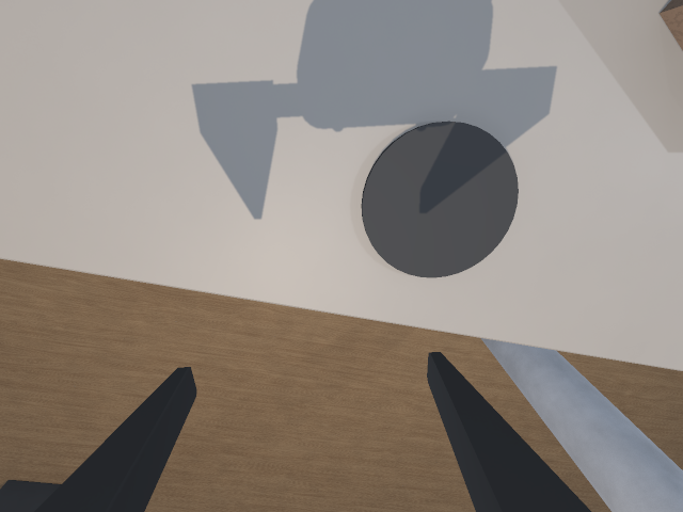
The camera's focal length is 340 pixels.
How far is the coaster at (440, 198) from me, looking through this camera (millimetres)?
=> 193 mm
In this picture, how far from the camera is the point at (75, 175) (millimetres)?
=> 181 mm
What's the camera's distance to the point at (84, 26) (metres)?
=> 0.158 m
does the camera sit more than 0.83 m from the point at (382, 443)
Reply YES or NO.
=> YES
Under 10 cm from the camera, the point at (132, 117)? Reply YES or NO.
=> NO
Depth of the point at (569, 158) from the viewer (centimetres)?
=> 19.3 cm
